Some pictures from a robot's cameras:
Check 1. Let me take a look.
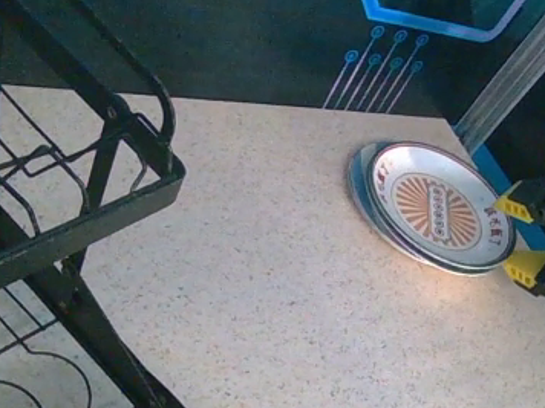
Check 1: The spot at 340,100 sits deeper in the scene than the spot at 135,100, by 130 mm.
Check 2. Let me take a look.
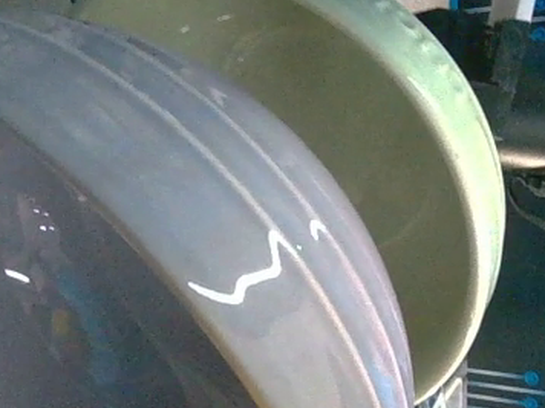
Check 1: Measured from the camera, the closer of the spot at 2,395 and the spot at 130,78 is the spot at 2,395.
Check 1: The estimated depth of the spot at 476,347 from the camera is 626 mm.
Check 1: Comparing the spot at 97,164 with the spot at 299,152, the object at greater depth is the spot at 299,152.
